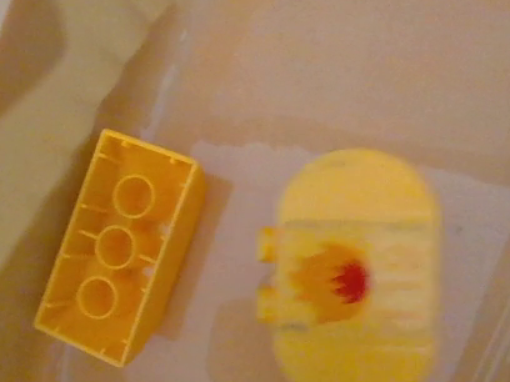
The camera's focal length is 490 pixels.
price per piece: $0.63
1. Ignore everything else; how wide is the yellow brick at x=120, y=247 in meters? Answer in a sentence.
A grasp on the yellow brick at x=120, y=247 requires a jaw opening of about 0.036 m.
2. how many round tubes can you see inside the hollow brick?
three
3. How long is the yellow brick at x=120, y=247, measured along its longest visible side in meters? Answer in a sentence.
At full length, the yellow brick at x=120, y=247 measures close to 0.064 m.
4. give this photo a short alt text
two yellow plastic toy pieces on a pale surface, seen from above.
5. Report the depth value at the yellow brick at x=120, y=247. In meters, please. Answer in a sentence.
The camera depth at the yellow brick at x=120, y=247 is 0.144 m.
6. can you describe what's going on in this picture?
a yellow toy brick lies with its hollow underside showing, and to its right is a rounded yellow plastic piece with an orange and red flame-like mark. they're on a pale, pinkish-beige surface with brownish bands, and the shot is a bit blurry.
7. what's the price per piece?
$0.63
